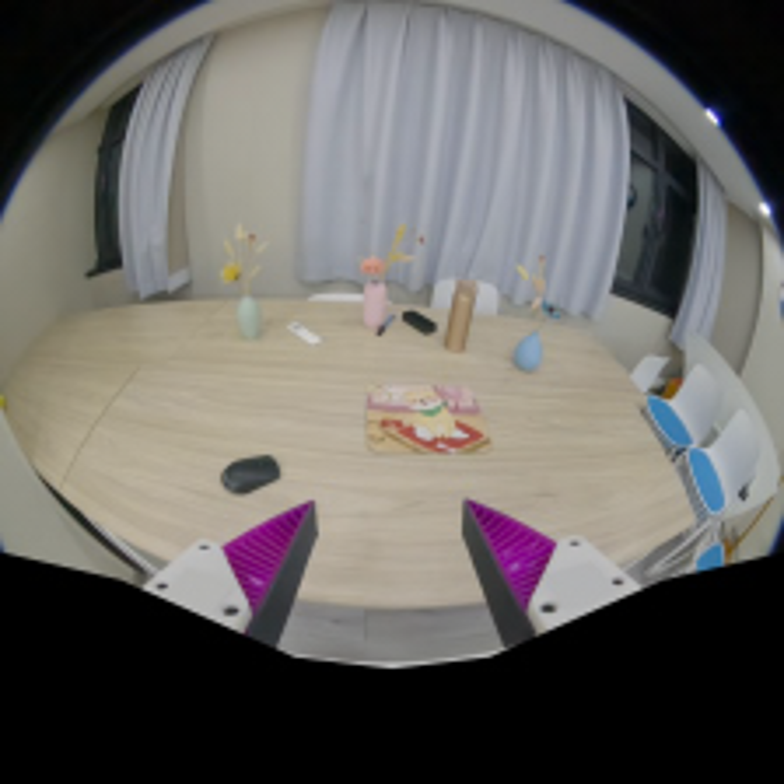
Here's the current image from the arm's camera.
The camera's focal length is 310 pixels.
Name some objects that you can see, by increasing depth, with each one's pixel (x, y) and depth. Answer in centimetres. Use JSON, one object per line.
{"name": "black computer mouse", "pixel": [246, 474], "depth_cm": 46.5}
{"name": "colorful cartoon placemat", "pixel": [400, 418], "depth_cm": 65.4}
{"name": "yellow flower", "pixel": [229, 271], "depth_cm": 70.9}
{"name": "brown cylindrical bottle", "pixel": [463, 299], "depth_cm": 79.2}
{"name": "green vase", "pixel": [250, 323], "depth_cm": 80.2}
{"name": "blue vase", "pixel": [526, 355], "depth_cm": 81.5}
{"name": "pink vase", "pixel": [376, 295], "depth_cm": 87.5}
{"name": "white chair", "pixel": [645, 376], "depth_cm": 122.3}
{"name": "white chair", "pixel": [488, 302], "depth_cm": 149.0}

